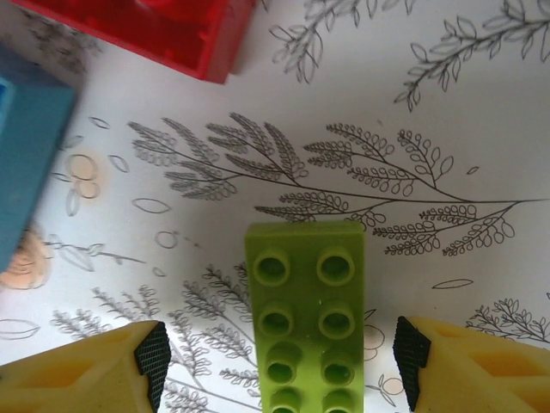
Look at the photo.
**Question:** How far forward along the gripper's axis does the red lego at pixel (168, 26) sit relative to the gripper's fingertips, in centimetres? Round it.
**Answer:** 2 centimetres.

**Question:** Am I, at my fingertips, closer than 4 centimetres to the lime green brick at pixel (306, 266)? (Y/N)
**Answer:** Y.

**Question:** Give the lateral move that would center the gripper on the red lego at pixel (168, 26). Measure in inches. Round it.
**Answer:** Left 1 inch.

